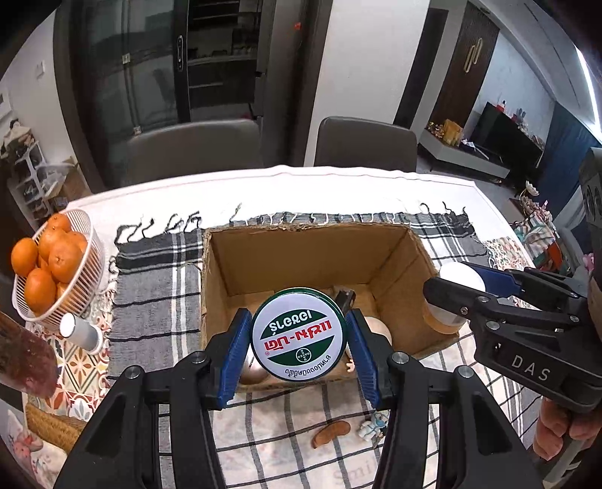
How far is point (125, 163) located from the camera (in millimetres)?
428

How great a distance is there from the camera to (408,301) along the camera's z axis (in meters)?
0.270

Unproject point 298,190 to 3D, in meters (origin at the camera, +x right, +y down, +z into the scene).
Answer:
(0.001, -0.145, 0.503)

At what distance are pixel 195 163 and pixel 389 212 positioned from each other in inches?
18.96

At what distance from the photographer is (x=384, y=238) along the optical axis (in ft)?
0.877

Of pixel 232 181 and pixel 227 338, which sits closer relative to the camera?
pixel 227 338

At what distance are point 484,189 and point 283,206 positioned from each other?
10.691 ft

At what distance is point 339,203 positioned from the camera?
0.495m

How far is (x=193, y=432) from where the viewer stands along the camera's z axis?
0.142 ft

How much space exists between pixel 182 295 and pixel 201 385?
299 mm

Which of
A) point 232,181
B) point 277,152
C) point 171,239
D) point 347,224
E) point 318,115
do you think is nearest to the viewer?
point 347,224

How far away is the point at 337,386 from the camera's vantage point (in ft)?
0.905

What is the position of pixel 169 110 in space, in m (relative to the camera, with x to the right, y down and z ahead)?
(-0.769, -0.873, 1.023)

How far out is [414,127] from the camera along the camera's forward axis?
7.732 ft

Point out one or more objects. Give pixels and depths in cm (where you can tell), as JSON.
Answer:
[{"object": "small white cup", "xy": [76, 331]}, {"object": "open cardboard box", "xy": [301, 233], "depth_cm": 23.7}]

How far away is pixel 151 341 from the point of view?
0.273 m

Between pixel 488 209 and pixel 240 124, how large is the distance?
2.834 ft

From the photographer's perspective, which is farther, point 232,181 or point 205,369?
point 232,181
